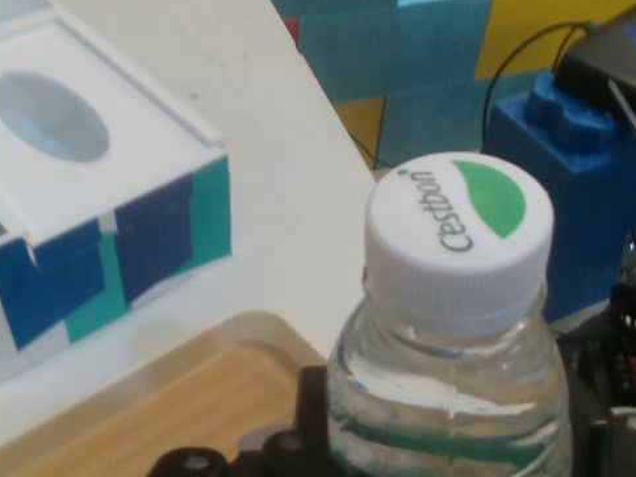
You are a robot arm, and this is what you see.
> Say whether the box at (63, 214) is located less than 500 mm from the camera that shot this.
Yes
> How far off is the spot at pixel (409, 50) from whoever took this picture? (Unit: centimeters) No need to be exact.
124 cm
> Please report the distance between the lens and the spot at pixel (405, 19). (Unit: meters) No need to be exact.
1.19 m
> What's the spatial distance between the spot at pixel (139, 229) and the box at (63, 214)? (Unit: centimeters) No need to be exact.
4 cm
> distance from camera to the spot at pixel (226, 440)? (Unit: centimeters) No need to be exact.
34 cm
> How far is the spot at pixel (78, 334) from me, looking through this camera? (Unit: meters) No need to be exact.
0.37 m
